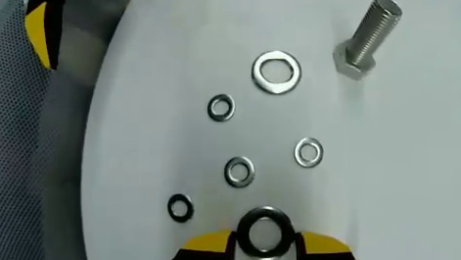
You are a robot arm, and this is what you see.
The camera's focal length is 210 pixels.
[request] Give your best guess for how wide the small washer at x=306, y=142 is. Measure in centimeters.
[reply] 1.9 centimeters
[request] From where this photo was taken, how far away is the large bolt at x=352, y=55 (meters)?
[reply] 0.123 meters
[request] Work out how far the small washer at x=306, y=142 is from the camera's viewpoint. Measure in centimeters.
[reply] 13.1 centimeters
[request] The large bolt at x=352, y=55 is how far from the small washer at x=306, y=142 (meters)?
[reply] 0.069 meters
